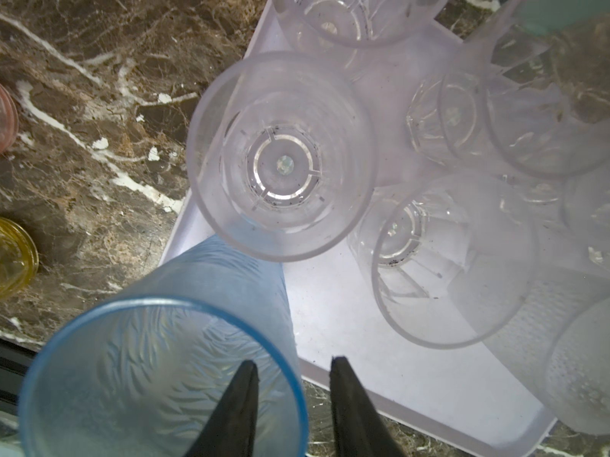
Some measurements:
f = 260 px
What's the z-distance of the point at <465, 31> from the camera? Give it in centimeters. 19.6
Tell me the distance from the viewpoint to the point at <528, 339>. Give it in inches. 5.6
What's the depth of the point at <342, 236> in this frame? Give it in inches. 4.8
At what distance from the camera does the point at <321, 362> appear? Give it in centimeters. 23.3
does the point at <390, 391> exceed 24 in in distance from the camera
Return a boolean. false
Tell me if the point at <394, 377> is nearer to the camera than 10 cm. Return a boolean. false
